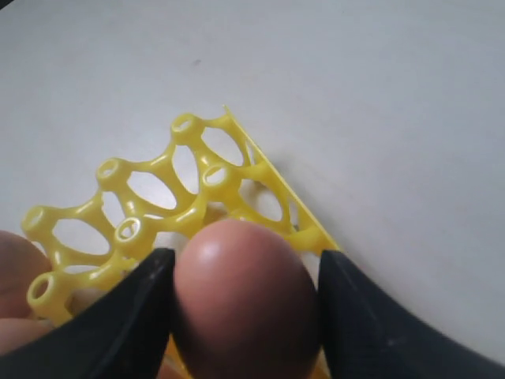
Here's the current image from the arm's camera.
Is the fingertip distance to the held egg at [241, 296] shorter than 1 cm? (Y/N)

N.

